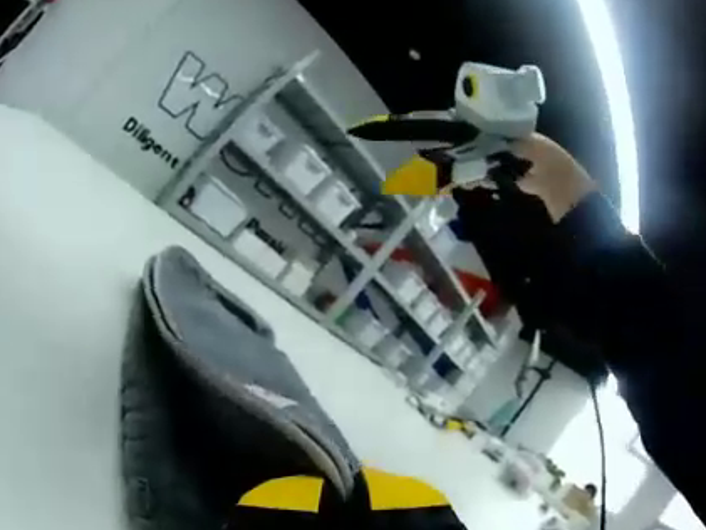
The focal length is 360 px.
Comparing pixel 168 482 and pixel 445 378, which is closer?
pixel 168 482

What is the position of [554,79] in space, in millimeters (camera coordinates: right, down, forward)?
(1385, -1335, 1943)

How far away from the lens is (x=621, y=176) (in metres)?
1.76

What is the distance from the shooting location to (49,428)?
3.42 inches

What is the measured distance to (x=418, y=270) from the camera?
4.20m

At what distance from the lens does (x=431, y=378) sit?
4.27 m

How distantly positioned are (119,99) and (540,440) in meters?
6.68

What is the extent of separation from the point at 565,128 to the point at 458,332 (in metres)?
2.51

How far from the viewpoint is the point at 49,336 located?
0.13 m

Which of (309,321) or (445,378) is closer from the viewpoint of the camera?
(309,321)

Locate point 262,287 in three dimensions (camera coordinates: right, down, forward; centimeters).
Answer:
(-28.8, 6.9, 111.0)

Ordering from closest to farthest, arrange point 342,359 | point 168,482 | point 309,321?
point 168,482 < point 342,359 < point 309,321

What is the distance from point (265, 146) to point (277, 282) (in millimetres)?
1007

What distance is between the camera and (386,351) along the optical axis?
3.62 m

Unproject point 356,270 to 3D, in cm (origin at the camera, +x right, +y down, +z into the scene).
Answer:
(3.3, 5.7, 354.9)

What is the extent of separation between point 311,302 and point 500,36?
2841 mm

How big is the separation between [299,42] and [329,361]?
2799mm

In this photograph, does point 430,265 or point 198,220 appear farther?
point 430,265

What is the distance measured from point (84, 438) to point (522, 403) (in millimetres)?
2381

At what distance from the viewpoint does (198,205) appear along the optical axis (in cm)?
223.7

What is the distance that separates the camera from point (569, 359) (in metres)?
5.18

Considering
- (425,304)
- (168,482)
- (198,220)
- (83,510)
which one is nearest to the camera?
(83,510)

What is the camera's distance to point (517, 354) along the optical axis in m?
5.73
